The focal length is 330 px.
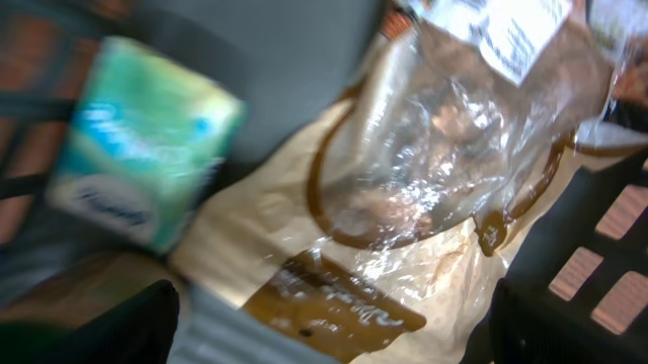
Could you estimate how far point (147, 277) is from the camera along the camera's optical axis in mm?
157

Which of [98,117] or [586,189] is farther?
[586,189]

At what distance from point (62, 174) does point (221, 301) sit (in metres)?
0.095

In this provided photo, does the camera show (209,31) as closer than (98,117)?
No

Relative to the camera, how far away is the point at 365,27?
15.4 centimetres

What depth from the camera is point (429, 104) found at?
151mm

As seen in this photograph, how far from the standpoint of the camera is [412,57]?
147 mm

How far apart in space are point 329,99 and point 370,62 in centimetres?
2.6

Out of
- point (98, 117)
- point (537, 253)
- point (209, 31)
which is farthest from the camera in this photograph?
point (537, 253)

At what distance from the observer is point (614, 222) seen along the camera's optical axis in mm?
156

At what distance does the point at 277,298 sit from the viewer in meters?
0.170

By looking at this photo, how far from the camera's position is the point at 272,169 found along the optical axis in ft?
0.529

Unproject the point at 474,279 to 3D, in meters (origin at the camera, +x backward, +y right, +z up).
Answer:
(-0.163, 0.075, -0.048)

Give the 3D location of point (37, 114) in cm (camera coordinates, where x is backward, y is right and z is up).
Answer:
(-12.0, -10.6, 2.5)

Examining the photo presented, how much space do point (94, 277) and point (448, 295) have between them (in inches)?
6.53

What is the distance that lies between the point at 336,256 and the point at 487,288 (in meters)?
0.077

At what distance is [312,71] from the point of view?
6.15 inches

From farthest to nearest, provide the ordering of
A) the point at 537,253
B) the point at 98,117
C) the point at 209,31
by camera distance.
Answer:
the point at 537,253, the point at 209,31, the point at 98,117

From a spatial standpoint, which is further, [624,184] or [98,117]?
[624,184]

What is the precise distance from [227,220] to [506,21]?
156 mm

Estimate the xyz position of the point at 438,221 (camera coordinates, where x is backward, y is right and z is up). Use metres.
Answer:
(-0.163, 0.056, -0.019)

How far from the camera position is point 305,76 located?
0.156 metres

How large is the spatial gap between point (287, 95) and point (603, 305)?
0.173m
